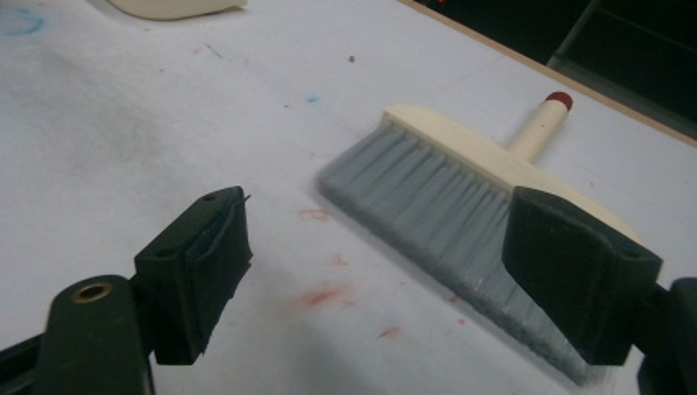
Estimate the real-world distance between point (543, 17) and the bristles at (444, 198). 1634 millimeters
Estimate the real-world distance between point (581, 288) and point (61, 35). 314 millimeters
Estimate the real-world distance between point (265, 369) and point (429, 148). 144 millimeters
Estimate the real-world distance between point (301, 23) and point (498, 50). 279 millimeters
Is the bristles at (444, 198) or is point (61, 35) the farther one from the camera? Point (61, 35)
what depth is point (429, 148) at 209 millimeters
